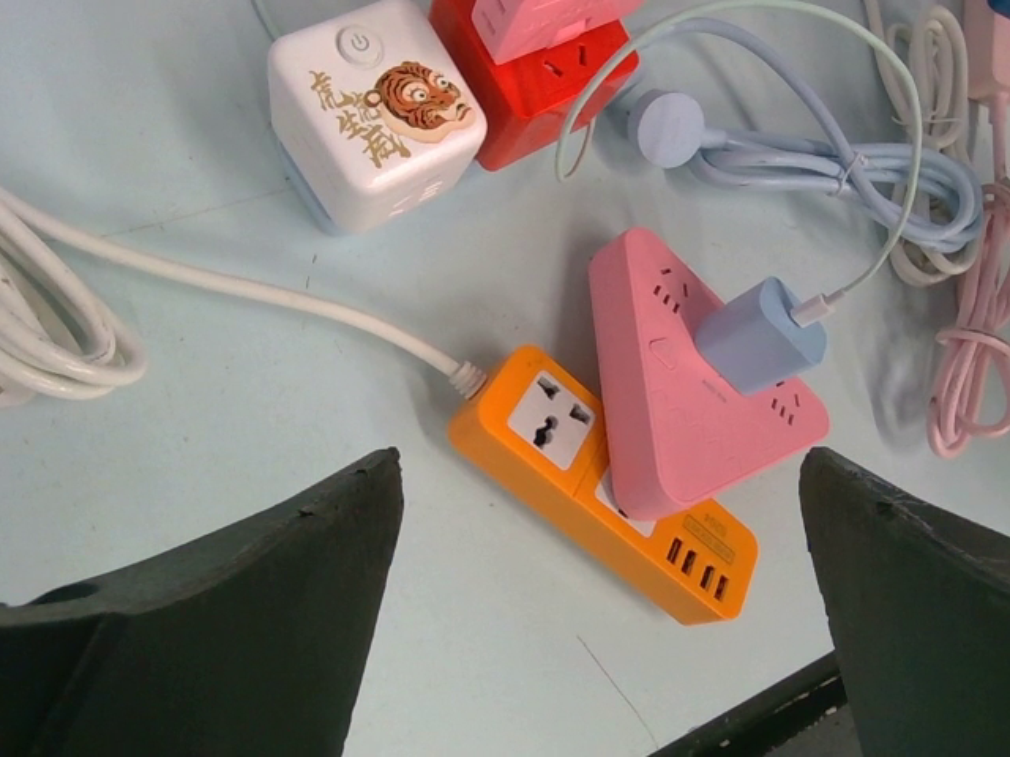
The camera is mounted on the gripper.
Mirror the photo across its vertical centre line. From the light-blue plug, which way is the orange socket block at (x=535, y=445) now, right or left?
right
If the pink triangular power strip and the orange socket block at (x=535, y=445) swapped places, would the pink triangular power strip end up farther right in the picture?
no
